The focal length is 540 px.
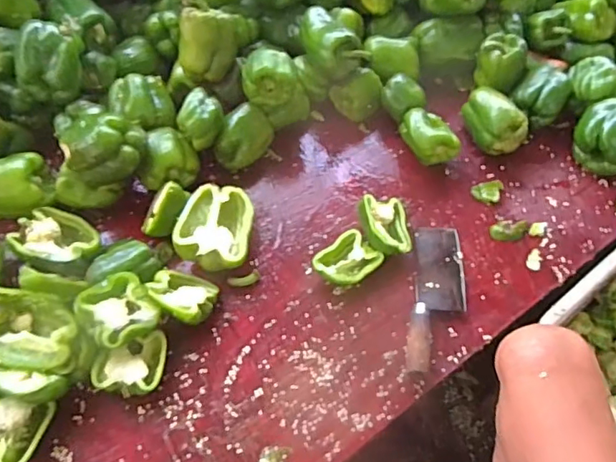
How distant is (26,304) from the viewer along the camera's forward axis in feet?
2.109

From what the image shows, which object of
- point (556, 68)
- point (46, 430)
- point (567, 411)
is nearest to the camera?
point (567, 411)

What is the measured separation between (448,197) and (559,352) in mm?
342

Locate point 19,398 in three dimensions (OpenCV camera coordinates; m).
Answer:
(-0.310, 0.182, 0.611)

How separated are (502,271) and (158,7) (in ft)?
2.221

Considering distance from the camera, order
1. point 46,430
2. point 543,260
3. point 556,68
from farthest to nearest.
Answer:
point 556,68
point 543,260
point 46,430

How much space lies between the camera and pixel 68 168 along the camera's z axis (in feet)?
2.438

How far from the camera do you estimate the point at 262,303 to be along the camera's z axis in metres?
0.706

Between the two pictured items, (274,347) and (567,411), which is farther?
(274,347)

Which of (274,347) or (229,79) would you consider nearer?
(274,347)

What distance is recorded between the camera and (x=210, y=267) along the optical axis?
71.3 cm

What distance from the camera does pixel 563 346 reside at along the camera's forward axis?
511 mm

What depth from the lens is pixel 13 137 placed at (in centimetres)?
82.4

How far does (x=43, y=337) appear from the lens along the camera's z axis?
2.075 ft

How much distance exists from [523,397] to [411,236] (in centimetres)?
29.3

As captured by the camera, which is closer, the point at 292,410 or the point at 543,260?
the point at 292,410

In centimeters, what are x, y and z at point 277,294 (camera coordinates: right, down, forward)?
(-3.9, 8.3, 71.3)

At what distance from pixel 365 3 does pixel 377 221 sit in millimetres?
389

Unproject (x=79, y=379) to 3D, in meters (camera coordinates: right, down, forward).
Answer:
(-0.265, 0.174, 0.656)

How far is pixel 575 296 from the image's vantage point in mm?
673

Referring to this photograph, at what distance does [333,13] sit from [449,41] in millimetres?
196

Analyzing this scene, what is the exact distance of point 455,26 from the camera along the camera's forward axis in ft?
2.869

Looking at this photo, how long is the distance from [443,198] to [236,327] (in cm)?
36.0
